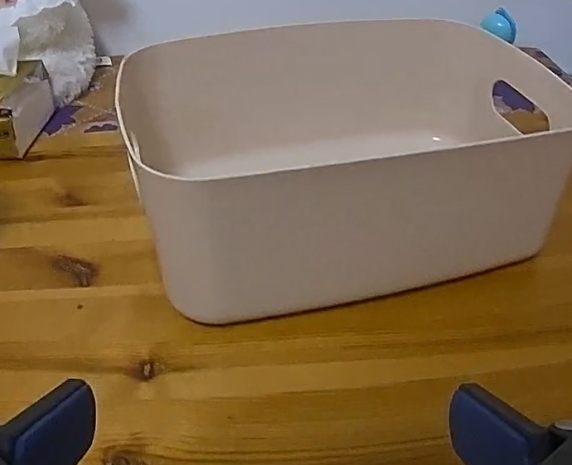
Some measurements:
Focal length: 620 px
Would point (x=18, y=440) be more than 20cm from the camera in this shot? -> No.
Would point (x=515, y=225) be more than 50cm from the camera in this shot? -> No.
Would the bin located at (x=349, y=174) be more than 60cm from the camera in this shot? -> No.
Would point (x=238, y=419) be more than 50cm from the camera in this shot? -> No.
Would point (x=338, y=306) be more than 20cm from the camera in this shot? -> Yes.
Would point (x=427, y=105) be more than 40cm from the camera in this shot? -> Yes.
